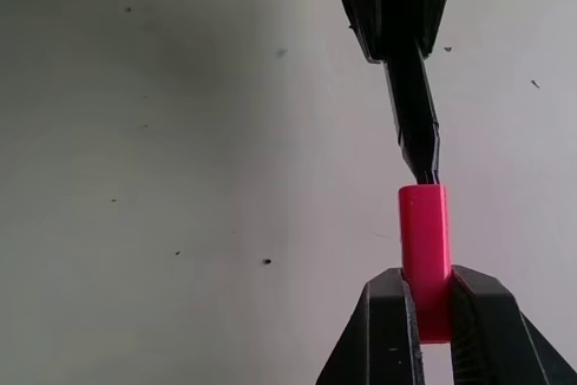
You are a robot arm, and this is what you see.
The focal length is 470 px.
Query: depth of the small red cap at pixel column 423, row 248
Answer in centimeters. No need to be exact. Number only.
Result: 9
